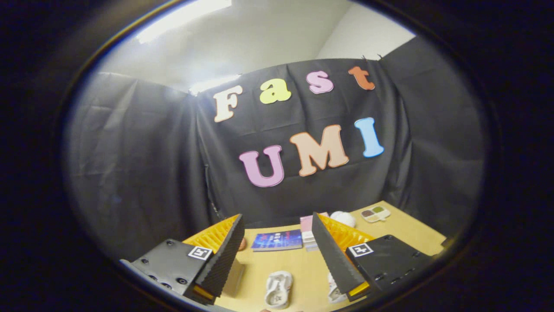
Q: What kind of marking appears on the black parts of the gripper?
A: Each black part bears a square black-and-white fiducial-style marker.
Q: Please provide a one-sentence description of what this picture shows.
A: A fisheye view shows two black and yellow gripper fingers above a light wooden table holding several small items, with colourful letters spelling "Fast UMI" on a black curtain behind it.
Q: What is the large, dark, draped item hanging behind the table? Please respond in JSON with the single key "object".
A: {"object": "black curtain"}
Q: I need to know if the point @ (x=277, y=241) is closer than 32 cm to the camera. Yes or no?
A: no
